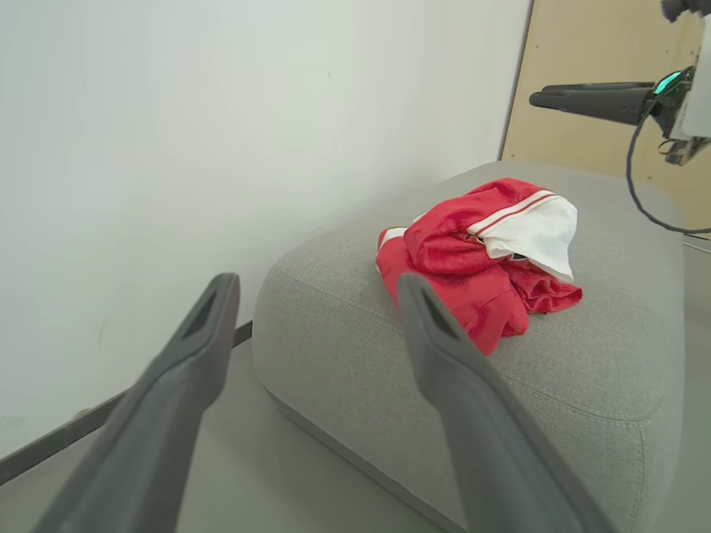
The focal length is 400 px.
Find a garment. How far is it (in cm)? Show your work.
Location: (487, 244)
Edge pixels: (456, 198), (522, 334)
Apparent span = sqrt((522 - 456)^2 + (334 - 198)^2) = 151 px
Actual span: about 17.2 cm
Distance from the camera = focal length * actual span / apparent span = 400 * 17.2 / 151 = 45.6 cm
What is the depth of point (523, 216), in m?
0.48
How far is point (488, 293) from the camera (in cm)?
41.3
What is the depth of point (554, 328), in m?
0.47
